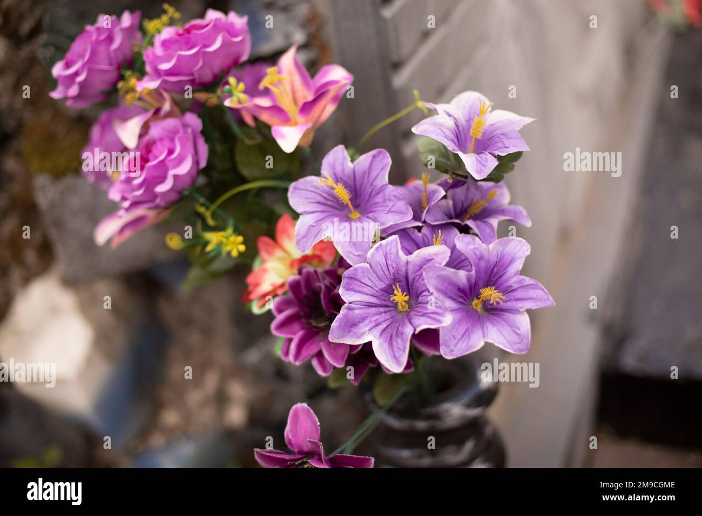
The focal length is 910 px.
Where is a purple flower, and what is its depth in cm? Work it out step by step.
Pixel: (390, 301)
Edges: (367, 341), (425, 247)
Span in pixels = sqrt((425 - 367)**2 + (341 - 247)**2) = 110 px
Real span ~ 7.0 cm
Distance = focal length * real span / span in pixels = 910 * 7.0 / 110 = 57.9 cm
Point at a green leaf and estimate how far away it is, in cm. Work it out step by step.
Pixel: (456, 162)
Edges: (419, 152), (513, 169)
Span in pixels = sqrt((513 - 419)**2 + (169 - 152)**2) = 96 px
Real span ~ 6.4 cm
Distance = focal length * real span / span in pixels = 910 * 6.4 / 96 = 60.7 cm
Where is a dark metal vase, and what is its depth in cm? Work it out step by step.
Pixel: (441, 424)
Edges: (372, 450), (495, 394)
Span in pixels = sqrt((495 - 372)**2 + (450 - 394)**2) = 135 px
Real span ~ 11.1 cm
Distance = focal length * real span / span in pixels = 910 * 11.1 / 135 = 74.8 cm
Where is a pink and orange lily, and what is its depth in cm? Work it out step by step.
Pixel: (294, 100)
Edges: (244, 119), (352, 76)
Span in pixels = sqrt((352 - 244)**2 + (119 - 76)**2) = 116 px
Real span ~ 8.4 cm
Distance = focal length * real span / span in pixels = 910 * 8.4 / 116 = 65.9 cm
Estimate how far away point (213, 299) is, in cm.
105.5
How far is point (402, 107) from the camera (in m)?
0.803
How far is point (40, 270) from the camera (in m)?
1.003
